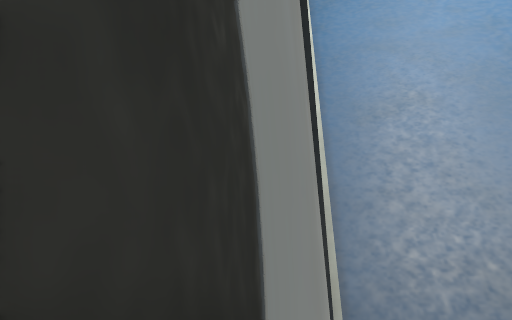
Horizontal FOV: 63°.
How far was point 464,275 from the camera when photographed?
1.685 meters

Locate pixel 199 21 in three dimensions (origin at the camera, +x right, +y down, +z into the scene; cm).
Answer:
(-6.6, -16.2, 49.1)

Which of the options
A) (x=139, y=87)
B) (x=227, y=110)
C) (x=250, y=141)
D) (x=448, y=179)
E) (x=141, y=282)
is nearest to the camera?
(x=141, y=282)

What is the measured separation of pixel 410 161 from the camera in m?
2.166

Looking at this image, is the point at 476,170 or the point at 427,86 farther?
the point at 427,86

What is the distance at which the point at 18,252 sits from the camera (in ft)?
0.556

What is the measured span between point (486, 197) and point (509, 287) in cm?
45.4

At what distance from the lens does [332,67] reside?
289.9 cm

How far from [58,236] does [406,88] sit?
2657mm

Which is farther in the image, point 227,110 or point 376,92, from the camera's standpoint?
point 376,92

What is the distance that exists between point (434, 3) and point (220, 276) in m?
3.450

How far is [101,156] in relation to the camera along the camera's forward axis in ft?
0.792

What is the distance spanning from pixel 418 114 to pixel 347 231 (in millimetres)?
922

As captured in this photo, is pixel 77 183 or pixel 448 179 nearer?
pixel 77 183

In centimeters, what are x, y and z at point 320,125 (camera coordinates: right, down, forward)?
(35.5, -19.0, 230.1)

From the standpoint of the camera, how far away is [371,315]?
64.26 inches

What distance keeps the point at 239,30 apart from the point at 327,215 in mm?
1238

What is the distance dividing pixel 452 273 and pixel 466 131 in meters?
0.892

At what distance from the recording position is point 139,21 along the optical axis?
0.314 meters

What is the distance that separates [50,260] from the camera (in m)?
0.189

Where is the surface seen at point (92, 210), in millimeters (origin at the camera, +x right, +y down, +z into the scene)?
(-89, 27, 227)

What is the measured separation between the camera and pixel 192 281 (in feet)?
1.256

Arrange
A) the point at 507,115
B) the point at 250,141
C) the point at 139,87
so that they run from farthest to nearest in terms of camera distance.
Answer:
the point at 507,115 → the point at 250,141 → the point at 139,87
